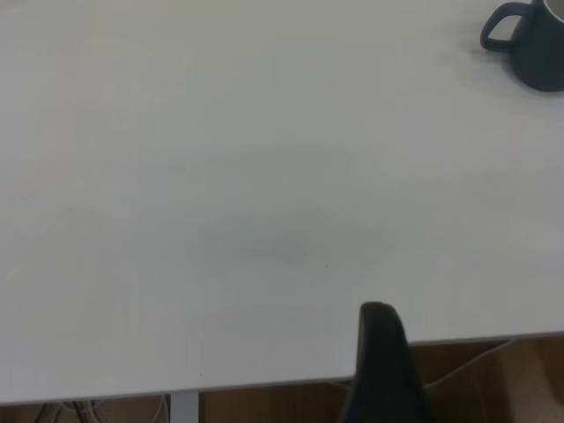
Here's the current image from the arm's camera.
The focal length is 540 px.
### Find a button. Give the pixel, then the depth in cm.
No button in view, so I can't say.

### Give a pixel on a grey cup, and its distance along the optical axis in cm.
column 538, row 53, 51.0 centimetres

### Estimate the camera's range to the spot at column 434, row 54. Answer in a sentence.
It's 58.2 centimetres away.

